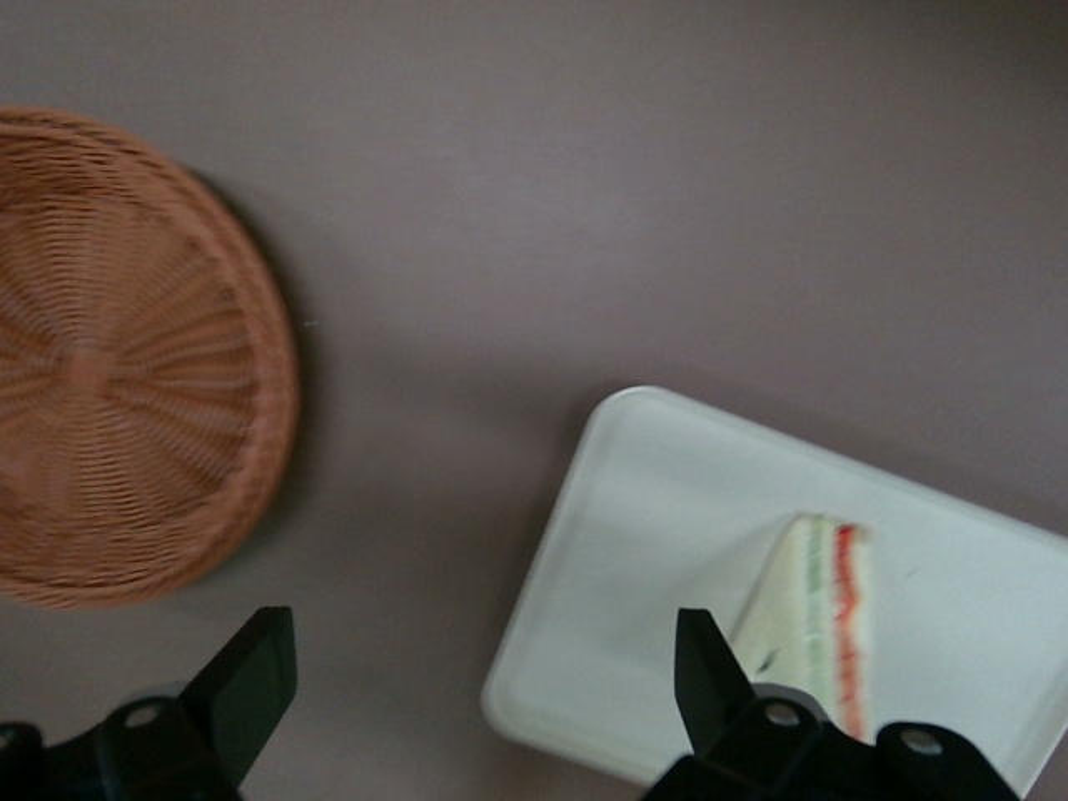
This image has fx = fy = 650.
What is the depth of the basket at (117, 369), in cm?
38.0
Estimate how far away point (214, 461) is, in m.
0.423
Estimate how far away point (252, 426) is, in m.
0.405
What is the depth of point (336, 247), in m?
0.408
